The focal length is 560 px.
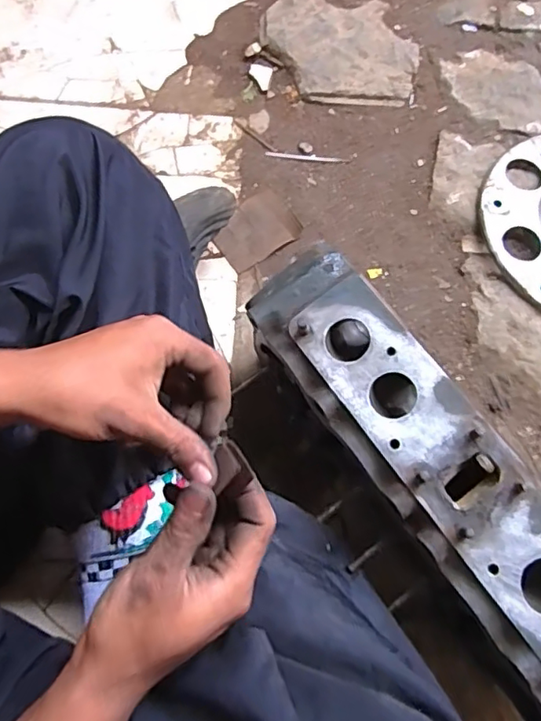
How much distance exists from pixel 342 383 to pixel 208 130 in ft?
1.424

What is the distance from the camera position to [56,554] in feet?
1.864

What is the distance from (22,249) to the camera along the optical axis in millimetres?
414

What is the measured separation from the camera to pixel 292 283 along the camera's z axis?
46.3 centimetres

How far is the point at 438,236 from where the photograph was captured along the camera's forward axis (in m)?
0.663

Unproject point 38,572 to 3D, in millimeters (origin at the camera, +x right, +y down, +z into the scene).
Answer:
(-214, 188, 562)

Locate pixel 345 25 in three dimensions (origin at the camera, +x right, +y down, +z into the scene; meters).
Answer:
(0.106, -0.471, 0.720)

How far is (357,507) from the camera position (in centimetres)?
54.7

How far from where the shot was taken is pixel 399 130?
0.701 meters

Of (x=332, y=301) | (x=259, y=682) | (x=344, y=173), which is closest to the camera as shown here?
(x=259, y=682)

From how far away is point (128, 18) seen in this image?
734 mm

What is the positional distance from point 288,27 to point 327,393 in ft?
1.825

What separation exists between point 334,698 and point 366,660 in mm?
28

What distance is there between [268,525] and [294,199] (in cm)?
43.8

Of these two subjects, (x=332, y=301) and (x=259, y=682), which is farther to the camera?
(x=332, y=301)

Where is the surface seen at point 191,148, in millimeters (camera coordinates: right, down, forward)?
(-100, -280, 693)

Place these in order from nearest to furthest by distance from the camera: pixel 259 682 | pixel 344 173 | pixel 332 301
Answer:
pixel 259 682, pixel 332 301, pixel 344 173

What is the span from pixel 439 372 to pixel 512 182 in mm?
369

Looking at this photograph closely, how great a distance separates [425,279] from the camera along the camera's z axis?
0.649 metres

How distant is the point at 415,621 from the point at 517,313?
1.092ft

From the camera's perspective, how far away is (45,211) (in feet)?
1.367

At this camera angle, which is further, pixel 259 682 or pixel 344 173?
pixel 344 173
